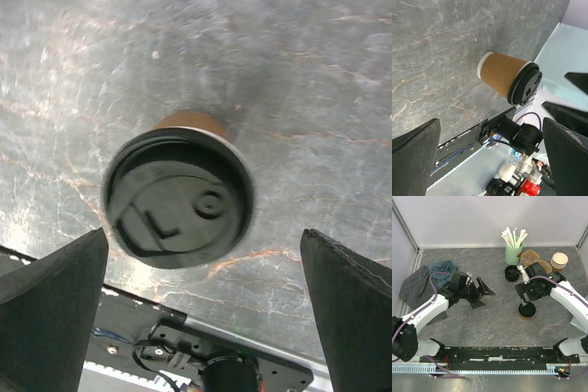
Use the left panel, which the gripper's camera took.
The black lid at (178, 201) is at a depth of 18.8 centimetres.
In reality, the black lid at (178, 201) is 8.4 centimetres wide.
